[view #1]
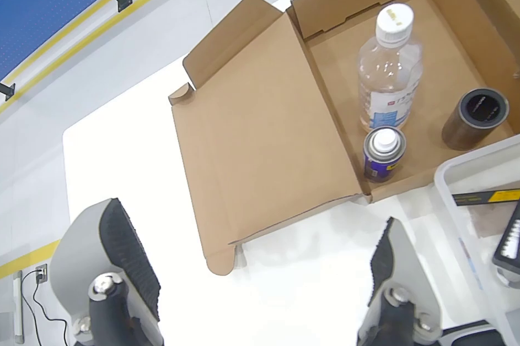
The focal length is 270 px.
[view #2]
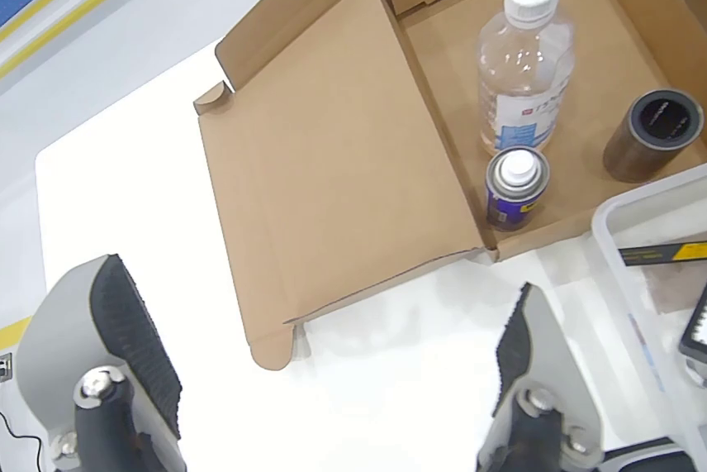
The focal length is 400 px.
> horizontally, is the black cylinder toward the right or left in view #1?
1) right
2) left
1
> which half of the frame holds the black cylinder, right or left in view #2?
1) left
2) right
2
